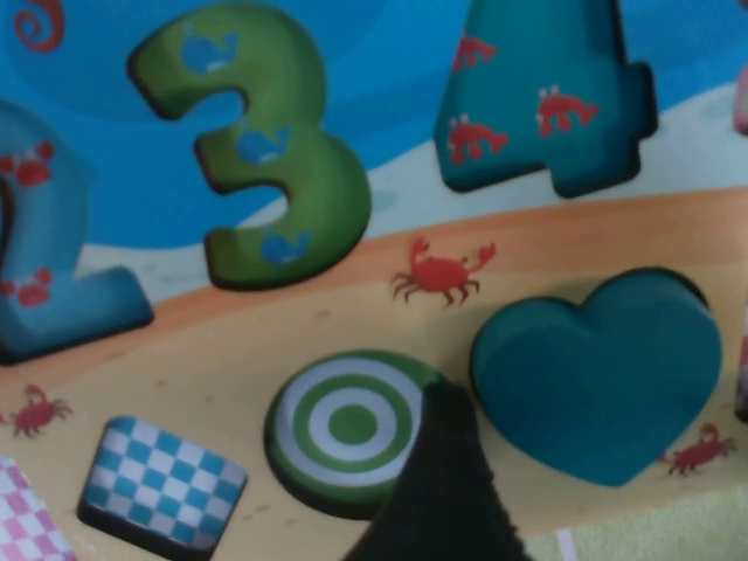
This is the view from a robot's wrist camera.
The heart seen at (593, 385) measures 3.6 cm across.
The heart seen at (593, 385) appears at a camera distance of 10.7 cm.
